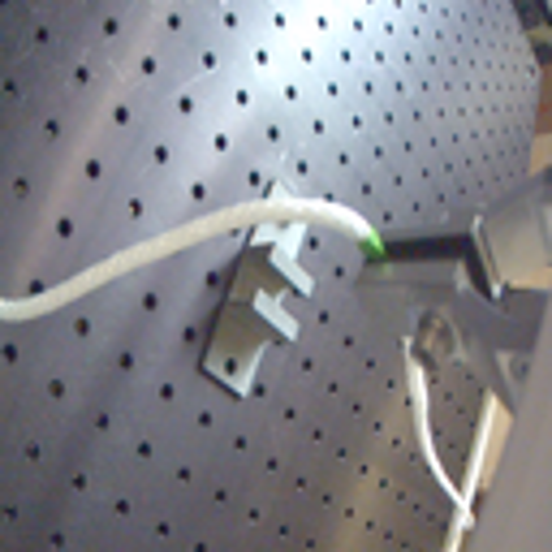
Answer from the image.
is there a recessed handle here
no
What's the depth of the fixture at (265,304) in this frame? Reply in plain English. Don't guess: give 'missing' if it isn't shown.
Somewhere near 214 millimeters.
